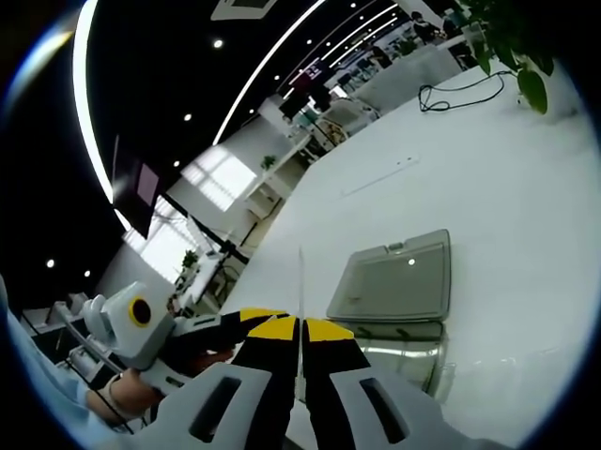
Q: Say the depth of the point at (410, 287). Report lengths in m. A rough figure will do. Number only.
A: 0.20
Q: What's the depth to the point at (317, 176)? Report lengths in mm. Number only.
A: 948
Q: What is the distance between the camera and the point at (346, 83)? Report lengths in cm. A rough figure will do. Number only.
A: 441
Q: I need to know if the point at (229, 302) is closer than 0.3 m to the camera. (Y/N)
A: N
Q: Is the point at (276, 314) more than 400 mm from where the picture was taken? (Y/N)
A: N
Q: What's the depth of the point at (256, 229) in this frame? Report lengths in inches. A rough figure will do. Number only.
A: 191
